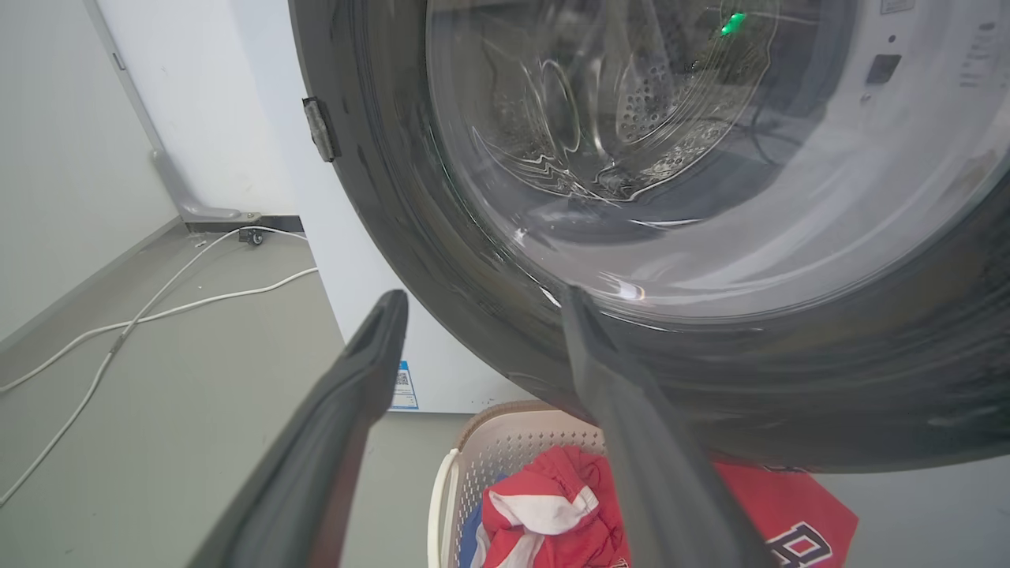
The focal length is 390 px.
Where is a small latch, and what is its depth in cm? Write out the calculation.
Location: (327, 147)
Endpoints: (310, 97), (332, 161)
Apparent span = sqrt((332 - 310)^2 + (161 - 97)^2) = 68 px
Physical span: about 4.8 cm
Distance = focal length * physical span / apparent span = 390 * 4.8 / 68 = 27.5 cm
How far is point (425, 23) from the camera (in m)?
0.28
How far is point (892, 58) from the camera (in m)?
0.28
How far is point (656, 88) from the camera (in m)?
0.34
